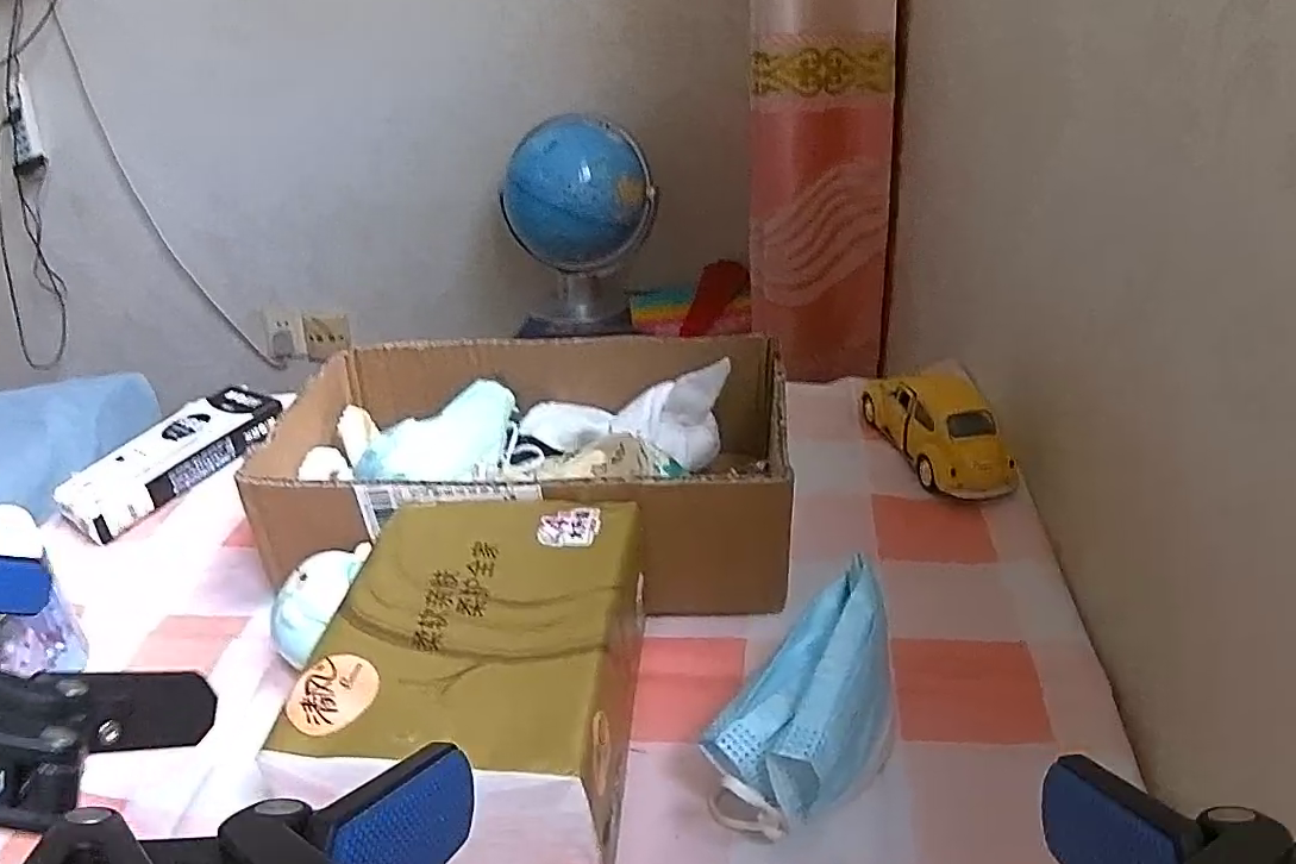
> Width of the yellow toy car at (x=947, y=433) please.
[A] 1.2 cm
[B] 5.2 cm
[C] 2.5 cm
[B]
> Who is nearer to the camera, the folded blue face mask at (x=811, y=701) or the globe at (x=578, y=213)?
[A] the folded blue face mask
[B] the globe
[A]
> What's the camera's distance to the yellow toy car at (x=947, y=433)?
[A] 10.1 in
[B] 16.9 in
[B]
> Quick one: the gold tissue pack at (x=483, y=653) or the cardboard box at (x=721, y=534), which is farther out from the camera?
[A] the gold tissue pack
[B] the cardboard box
[B]
